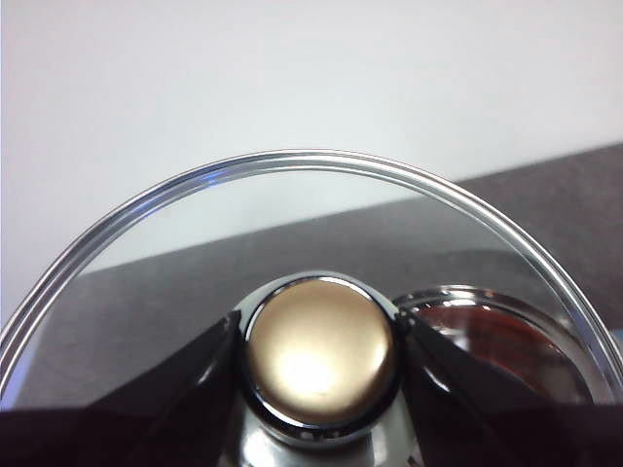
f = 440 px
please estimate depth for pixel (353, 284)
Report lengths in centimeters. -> about 12.1 cm
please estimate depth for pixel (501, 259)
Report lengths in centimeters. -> about 73.7 cm
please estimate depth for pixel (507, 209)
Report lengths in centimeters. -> about 85.7 cm
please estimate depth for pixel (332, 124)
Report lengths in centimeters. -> about 80.3 cm
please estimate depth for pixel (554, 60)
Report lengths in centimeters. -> about 83.9 cm
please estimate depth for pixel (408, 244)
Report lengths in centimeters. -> about 80.6 cm
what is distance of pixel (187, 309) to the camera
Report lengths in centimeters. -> about 74.1 cm
